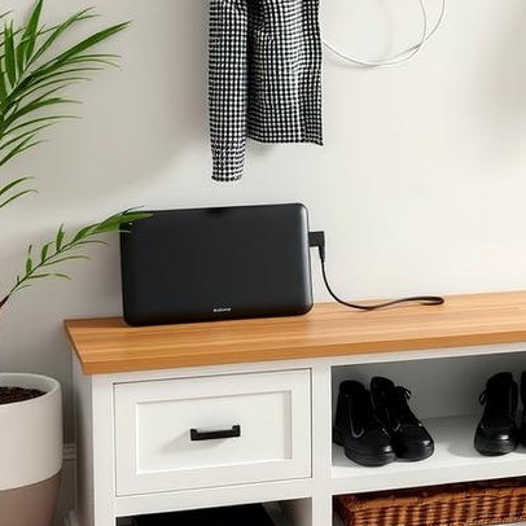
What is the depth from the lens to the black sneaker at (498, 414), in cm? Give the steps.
Edges: (497, 373), (494, 456)
Actual size parallel to the image plane ≈ 17.9 cm
Size in pixels = sqrt((497 - 494)^2 + (456 - 373)^2) = 83 px
Focal length ≈ 1380 px
Depth = focal length * actual size / size in pixels = 1380 * 17.9 / 83 = 297.6 cm
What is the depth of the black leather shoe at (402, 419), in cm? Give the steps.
Edges: (382, 377), (418, 461)
Actual size parallel to the image plane ≈ 19.6 cm
Size in pixels = sqrt((418 - 382)^2 + (461 - 377)^2) = 91 px
Depth = focal length * actual size / size in pixels = 1380 * 19.6 / 91 = 297.2 cm
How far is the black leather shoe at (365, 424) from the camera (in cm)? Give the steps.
Edges: (342, 381), (379, 466)
Actual size parallel to the image plane ≈ 19.3 cm
Size in pixels = sqrt((379 - 342)^2 + (466 - 381)^2) = 93 px
Depth = focal length * actual size / size in pixels = 1380 * 19.3 / 93 = 286.4 cm
